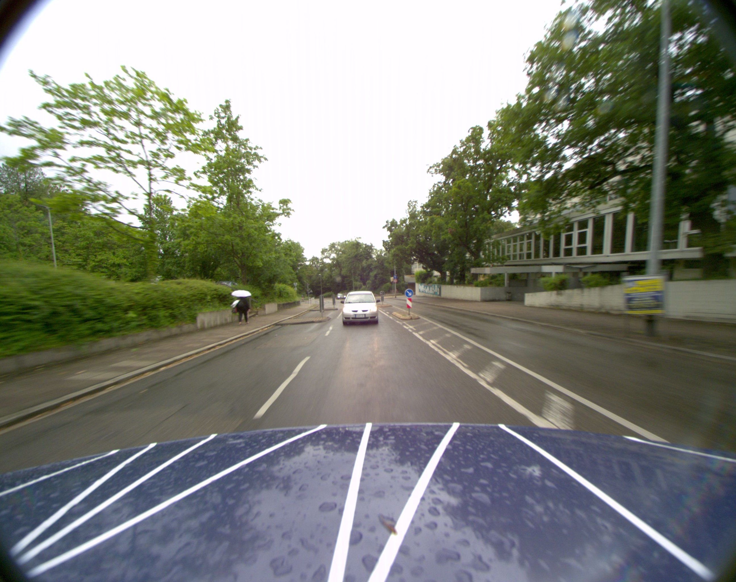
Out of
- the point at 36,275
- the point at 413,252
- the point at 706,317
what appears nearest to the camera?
the point at 36,275

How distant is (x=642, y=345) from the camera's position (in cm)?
599

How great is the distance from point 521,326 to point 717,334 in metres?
4.54

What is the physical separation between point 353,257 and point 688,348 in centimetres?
6413

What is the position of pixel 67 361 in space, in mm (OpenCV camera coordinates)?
(-7032, 1577, 6017)

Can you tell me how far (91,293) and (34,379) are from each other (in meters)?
2.55

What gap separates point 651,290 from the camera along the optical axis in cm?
596

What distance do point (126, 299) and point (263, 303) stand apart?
1156 cm

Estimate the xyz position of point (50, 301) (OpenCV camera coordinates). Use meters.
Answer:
(-7.37, 0.17, 5.97)

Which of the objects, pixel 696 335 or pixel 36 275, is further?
pixel 696 335

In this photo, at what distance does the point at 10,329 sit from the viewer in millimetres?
5386

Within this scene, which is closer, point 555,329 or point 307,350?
point 307,350

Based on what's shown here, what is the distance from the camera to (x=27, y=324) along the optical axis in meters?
5.48

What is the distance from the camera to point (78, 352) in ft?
20.3

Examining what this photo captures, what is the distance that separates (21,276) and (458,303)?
22432 millimetres

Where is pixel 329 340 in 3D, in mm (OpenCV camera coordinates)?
(-1372, 1582, 8872)

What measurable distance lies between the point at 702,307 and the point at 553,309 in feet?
19.4

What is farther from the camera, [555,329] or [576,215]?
[576,215]

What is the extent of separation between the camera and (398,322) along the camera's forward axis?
12.5 metres

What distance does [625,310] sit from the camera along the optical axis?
20.7ft

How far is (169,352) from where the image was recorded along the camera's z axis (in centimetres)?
750

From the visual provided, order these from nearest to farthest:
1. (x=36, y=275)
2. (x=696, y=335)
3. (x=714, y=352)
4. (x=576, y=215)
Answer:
(x=714, y=352) → (x=36, y=275) → (x=696, y=335) → (x=576, y=215)

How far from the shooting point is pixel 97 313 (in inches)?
268
